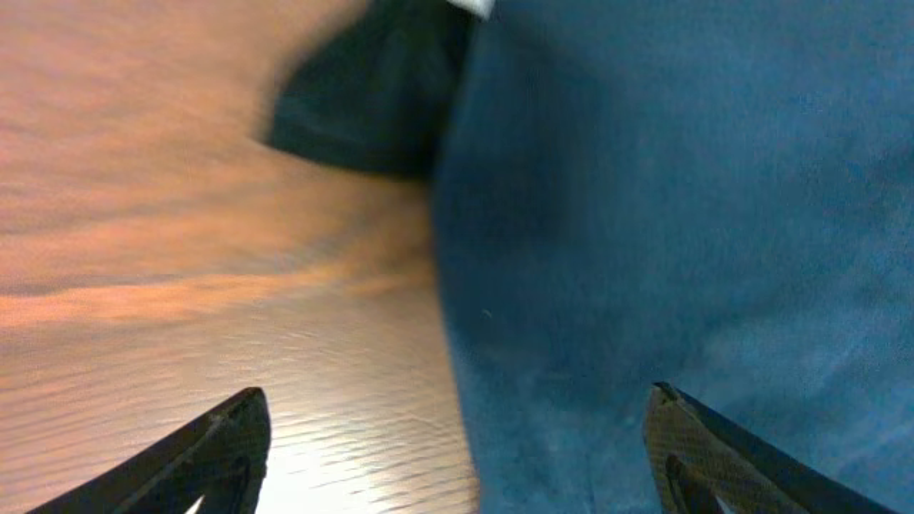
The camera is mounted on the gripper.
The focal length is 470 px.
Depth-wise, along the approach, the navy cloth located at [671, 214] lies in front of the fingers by 0.106 m.
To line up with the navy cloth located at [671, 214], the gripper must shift right.
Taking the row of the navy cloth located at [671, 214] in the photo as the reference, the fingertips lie below it.
